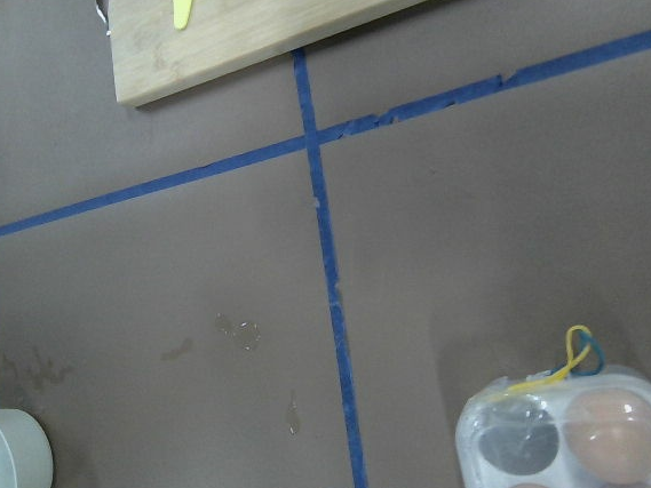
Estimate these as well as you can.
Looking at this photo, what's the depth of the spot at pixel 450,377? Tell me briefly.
13.0 inches.
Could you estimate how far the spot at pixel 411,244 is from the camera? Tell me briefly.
Looks like 13.4 inches.
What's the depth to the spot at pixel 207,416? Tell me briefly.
16.3 inches, roughly.
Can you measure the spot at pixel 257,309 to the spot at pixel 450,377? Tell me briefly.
5.7 inches
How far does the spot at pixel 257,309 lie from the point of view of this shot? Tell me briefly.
15.4 inches, roughly.
